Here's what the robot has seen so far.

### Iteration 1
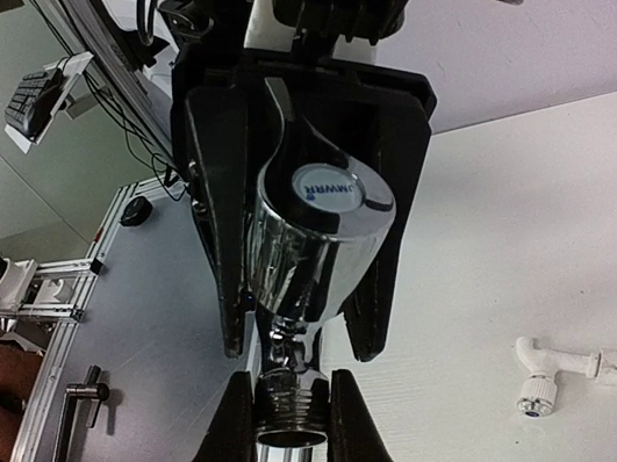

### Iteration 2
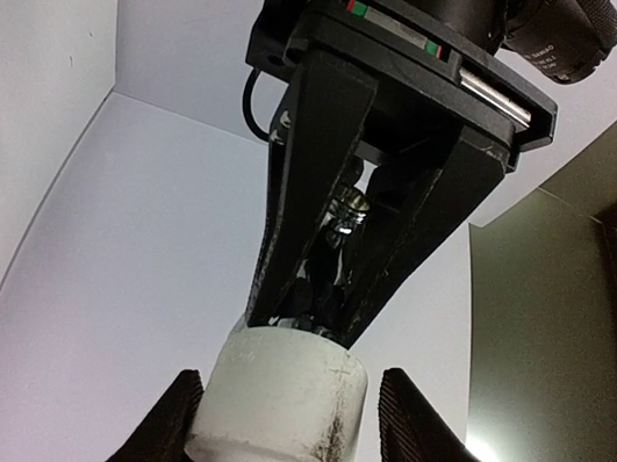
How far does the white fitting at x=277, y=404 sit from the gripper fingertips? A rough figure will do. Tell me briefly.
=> 25 millimeters away.

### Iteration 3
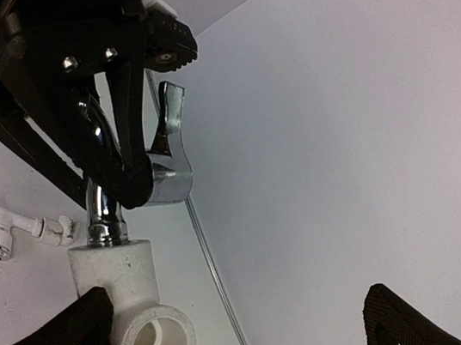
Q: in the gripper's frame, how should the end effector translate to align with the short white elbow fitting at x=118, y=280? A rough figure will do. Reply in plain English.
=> Needs 47 millimeters left and 3 millimeters up to point at the short white elbow fitting at x=118, y=280.

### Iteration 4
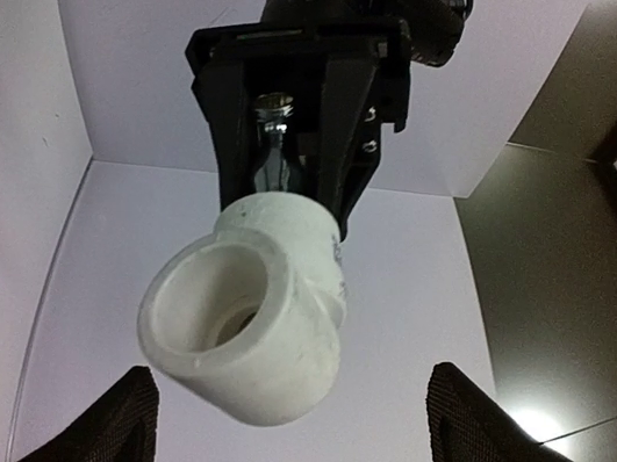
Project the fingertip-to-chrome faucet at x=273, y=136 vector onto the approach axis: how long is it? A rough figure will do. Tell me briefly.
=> Roughly 77 millimeters.
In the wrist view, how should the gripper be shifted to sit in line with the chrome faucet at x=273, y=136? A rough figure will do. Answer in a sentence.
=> I'd say 9 millimeters left and 39 millimeters up.

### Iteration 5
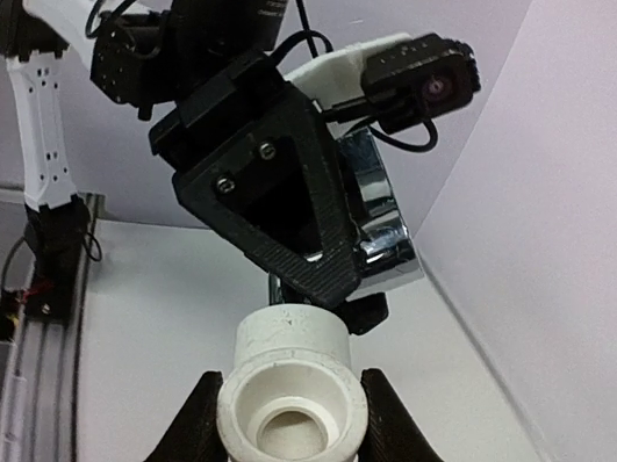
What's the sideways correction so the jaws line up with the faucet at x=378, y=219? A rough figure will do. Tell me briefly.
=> 26 millimeters right, roughly.

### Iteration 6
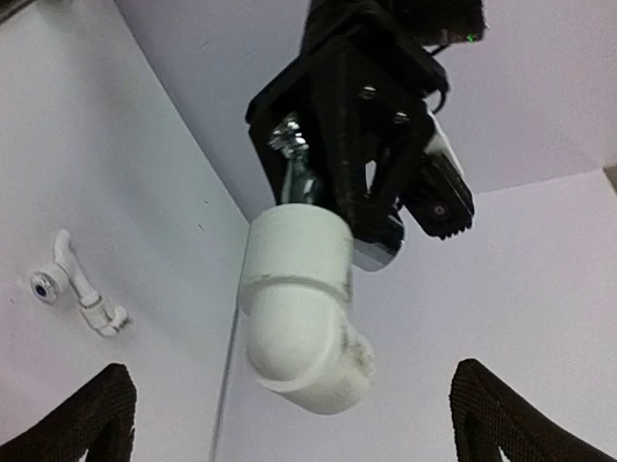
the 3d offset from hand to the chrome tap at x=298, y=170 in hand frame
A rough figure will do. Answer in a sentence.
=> You'd move 0 millimeters left, 20 millimeters up and 89 millimeters forward.
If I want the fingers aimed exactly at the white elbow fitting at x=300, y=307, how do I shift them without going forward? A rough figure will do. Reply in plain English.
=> 1 millimeter left and 14 millimeters up to line up with the white elbow fitting at x=300, y=307.
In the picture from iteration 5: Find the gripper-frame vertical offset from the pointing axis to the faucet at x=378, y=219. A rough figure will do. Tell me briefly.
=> A correction of 18 millimeters up.
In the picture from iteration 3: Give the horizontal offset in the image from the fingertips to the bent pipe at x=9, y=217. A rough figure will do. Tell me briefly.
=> Close to 305 millimeters left.
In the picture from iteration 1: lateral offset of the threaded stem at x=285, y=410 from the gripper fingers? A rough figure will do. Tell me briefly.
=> Probably 4 millimeters left.
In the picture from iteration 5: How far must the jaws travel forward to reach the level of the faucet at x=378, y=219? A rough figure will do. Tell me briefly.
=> Roughly 53 millimeters ahead of the tips.
